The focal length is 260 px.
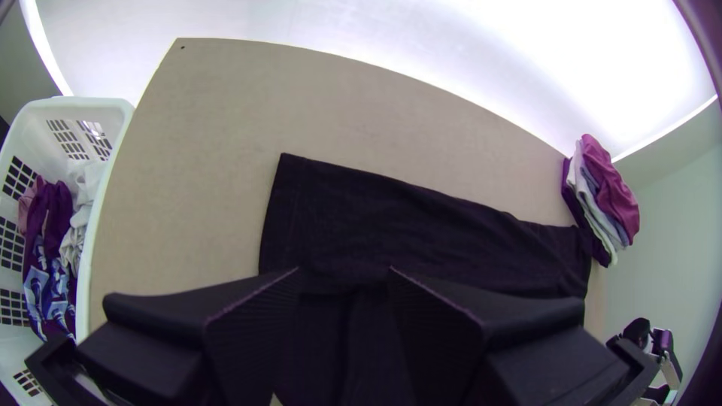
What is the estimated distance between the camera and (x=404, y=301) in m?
0.088

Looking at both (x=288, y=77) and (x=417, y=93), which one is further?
(x=417, y=93)

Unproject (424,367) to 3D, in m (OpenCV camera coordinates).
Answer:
(0.026, 0.050, 0.068)

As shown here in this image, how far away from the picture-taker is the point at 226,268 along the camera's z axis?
23.4 centimetres

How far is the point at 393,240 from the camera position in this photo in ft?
0.932

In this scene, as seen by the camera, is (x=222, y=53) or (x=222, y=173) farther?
(x=222, y=53)

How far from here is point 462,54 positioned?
0.384 meters

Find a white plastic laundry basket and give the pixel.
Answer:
(89, 260)

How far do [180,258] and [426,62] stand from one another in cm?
49.4

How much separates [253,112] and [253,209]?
0.123 meters

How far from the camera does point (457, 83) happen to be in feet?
1.488

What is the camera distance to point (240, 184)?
26.1 centimetres

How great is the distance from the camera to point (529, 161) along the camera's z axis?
1.482ft

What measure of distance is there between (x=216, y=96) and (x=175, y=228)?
17.1 cm

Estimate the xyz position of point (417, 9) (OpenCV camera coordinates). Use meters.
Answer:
(0.117, -0.313, 0.308)

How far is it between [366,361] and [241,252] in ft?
0.576

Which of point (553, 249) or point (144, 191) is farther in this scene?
point (553, 249)

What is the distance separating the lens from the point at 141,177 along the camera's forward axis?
227 millimetres
